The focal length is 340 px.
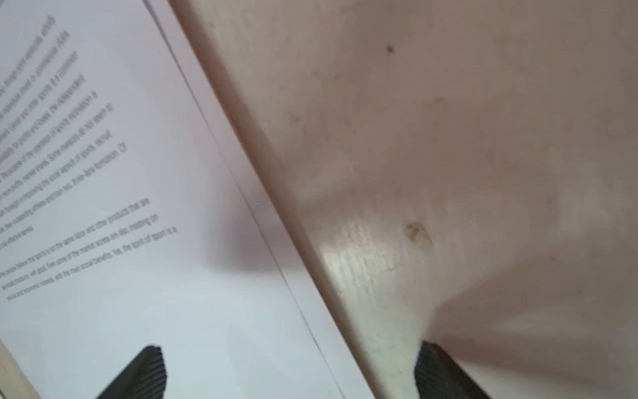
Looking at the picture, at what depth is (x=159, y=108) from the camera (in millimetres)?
102

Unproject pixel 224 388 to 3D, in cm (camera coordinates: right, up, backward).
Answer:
(-4.1, -7.5, -14.6)

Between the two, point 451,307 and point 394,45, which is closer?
point 394,45

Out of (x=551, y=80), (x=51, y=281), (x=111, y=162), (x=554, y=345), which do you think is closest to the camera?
(x=551, y=80)

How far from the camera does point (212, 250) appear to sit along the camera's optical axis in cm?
12.0

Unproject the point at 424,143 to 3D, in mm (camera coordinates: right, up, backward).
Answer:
(26, 13, -86)

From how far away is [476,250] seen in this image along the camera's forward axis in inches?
3.66

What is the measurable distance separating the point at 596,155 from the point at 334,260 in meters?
0.068

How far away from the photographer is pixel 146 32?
94 millimetres

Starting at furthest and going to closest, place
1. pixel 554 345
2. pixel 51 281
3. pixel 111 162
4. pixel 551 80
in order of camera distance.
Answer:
pixel 51 281 → pixel 111 162 → pixel 554 345 → pixel 551 80

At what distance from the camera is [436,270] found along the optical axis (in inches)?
3.87

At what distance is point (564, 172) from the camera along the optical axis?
80 mm

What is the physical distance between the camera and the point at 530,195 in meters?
0.084

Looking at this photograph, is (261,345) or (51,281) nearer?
(261,345)

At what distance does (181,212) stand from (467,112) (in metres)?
0.094

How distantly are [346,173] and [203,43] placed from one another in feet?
0.178

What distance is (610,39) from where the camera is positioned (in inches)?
2.72

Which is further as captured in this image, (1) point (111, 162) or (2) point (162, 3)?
(1) point (111, 162)

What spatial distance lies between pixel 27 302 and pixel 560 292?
0.236 m

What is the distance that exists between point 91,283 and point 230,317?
7.4 cm

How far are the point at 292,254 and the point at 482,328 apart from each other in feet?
0.189

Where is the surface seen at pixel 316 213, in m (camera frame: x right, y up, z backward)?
(-0.001, -0.004, -0.103)

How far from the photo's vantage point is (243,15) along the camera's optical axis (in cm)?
8.6
